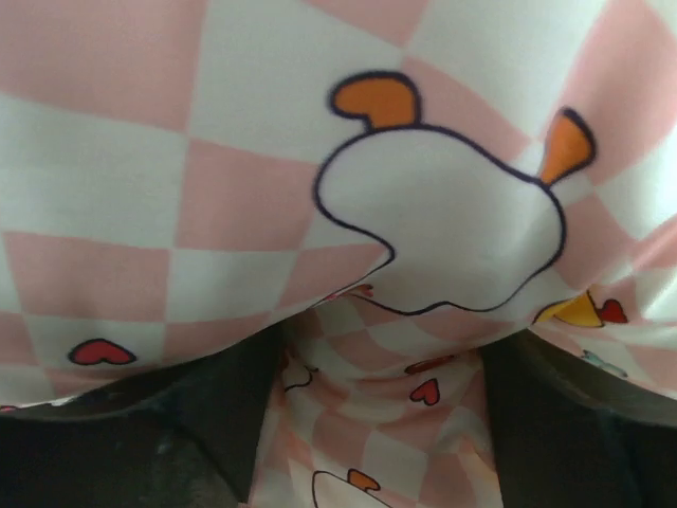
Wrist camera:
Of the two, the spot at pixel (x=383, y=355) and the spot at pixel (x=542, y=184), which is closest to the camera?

It's the spot at pixel (x=542, y=184).

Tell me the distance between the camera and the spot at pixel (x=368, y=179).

69 millimeters from the camera.

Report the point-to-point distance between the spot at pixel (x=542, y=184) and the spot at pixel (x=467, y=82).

It comes to 21 millimeters.

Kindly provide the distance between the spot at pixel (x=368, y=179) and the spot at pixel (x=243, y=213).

About 20 millimeters, straight-line.

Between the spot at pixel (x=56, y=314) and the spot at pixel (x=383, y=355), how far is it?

About 61 millimeters.

